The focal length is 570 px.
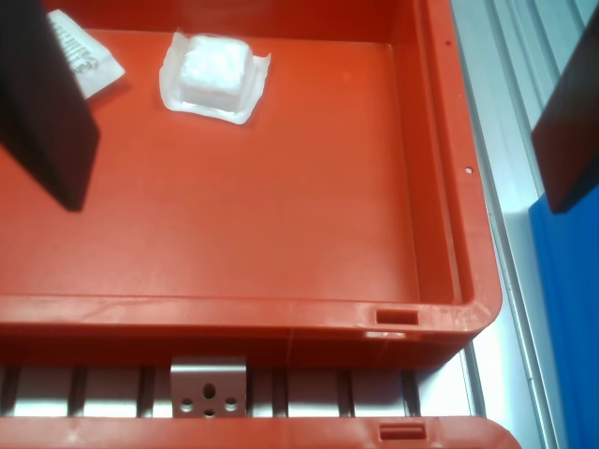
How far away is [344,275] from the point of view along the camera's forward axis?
385 millimetres

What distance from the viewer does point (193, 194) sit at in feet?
1.329

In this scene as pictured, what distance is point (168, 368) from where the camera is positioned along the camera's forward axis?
34.6 cm

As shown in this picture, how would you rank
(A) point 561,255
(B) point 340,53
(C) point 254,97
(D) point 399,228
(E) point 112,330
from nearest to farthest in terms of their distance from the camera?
(E) point 112,330 < (A) point 561,255 < (D) point 399,228 < (C) point 254,97 < (B) point 340,53

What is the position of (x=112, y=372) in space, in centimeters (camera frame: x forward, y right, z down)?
(34.4, -11.2, 9.2)

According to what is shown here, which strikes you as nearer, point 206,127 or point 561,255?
point 561,255

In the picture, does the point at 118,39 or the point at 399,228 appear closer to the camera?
the point at 399,228

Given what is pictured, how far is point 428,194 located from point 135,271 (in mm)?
198

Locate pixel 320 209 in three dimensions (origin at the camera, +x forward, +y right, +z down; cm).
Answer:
(40.8, 1.5, -0.7)

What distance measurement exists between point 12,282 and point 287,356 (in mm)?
183

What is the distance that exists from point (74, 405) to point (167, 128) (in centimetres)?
20.3

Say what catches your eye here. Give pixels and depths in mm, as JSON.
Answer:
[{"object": "metal bracket", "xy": [207, 383], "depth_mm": 313}, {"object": "twin red tray", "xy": [281, 435], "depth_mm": 258}, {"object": "blue box", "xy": [573, 309], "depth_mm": 354}, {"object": "red floor", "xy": [281, 215], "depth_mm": 402}]

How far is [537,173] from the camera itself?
43.7cm

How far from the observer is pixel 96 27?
47.2cm

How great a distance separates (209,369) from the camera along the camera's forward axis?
311mm

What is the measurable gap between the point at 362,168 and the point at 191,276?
149 mm

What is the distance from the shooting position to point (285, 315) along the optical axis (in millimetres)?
287

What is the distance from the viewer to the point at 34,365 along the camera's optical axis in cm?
34.1
